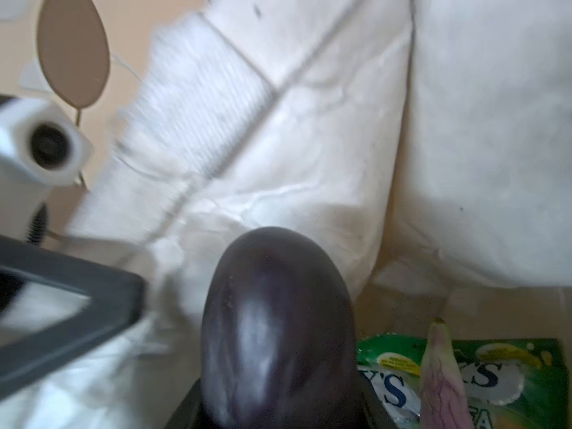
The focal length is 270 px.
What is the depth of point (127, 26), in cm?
40.1
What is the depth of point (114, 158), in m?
0.103
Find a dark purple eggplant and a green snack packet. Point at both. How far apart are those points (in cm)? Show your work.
Dark purple eggplant: at (279, 362), depth ≈ 6.2 cm
Green snack packet: at (518, 395), depth ≈ 16.2 cm
Offset across the image ≈ 15.3 cm
Depth offset = 16.2 - 6.2 = 10.0 cm
Total distance = √(offset across the image² + depth offset²) = √(15.3² + 10.0²) = 18.3 cm
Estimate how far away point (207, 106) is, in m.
0.097
